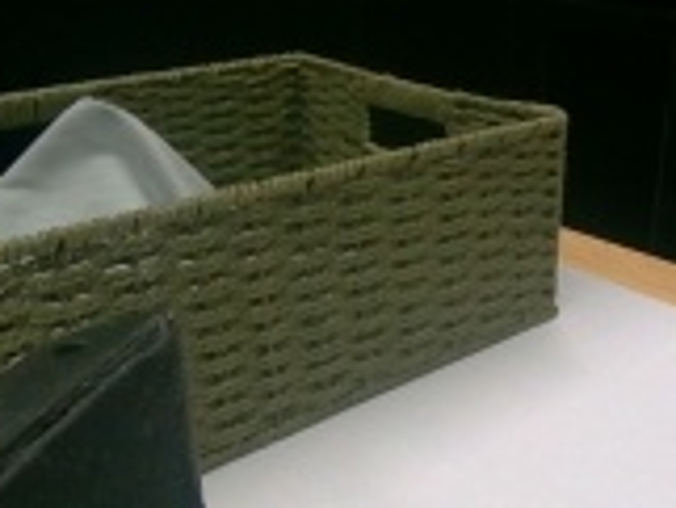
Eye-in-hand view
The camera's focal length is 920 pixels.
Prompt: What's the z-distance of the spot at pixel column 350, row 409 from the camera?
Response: 443 millimetres.

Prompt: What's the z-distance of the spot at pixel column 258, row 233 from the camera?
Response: 391 millimetres.

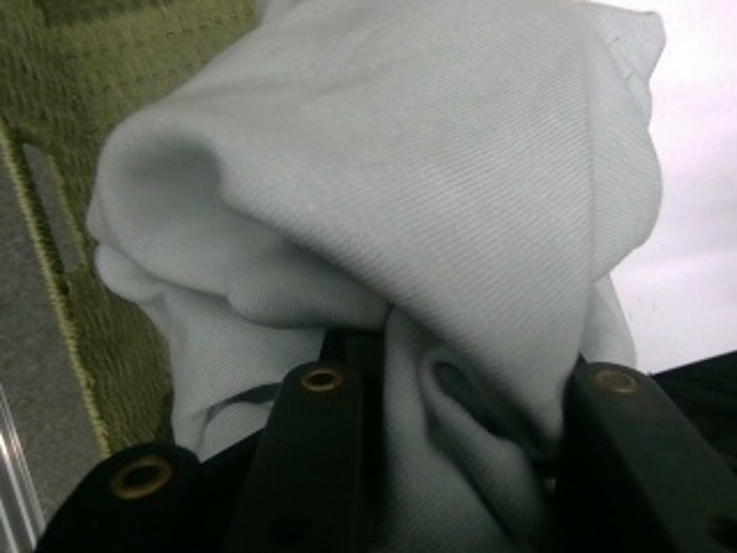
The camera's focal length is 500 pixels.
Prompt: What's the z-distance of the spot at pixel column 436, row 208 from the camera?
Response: 69 millimetres.

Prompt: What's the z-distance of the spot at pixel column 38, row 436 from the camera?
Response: 1185 millimetres.

